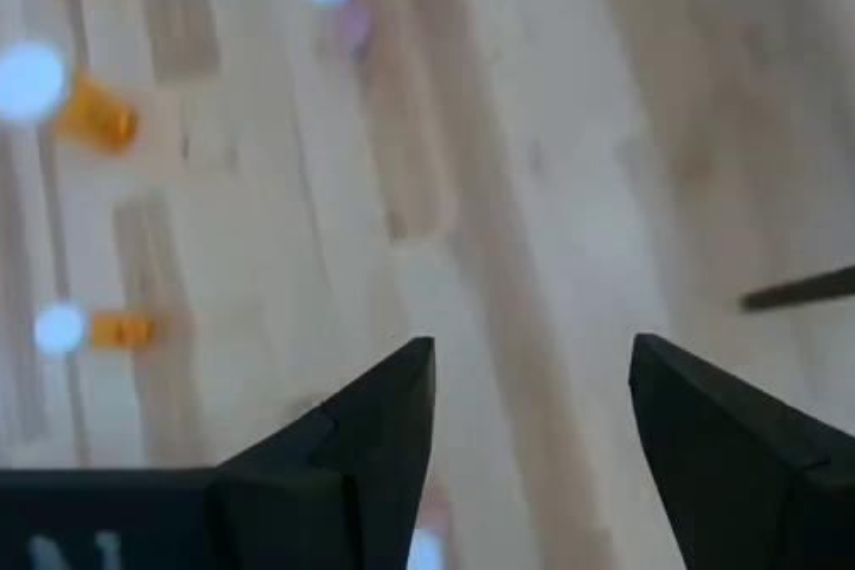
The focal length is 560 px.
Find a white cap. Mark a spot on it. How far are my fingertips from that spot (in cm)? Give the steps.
Where the fingertips would meet: pixel (538, 360), depth ~ 10.9 cm
White cap: pixel (26, 72), depth ~ 30.5 cm
Forward = object depth - fingertip depth = 30.5 - 10.9 = 19.6 cm
Right of the fingertips ~ -26.6 cm
Down from the fingertips ~ -12.6 cm
Straight-line distance = sqrt(forward**2 + right**2 + down**2) = sqrt(19.6**2 + (-26.6)**2 + (-12.6)**2) = 35.4 cm
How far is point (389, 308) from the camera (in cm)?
34.3
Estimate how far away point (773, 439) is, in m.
0.065
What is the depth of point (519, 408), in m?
0.330
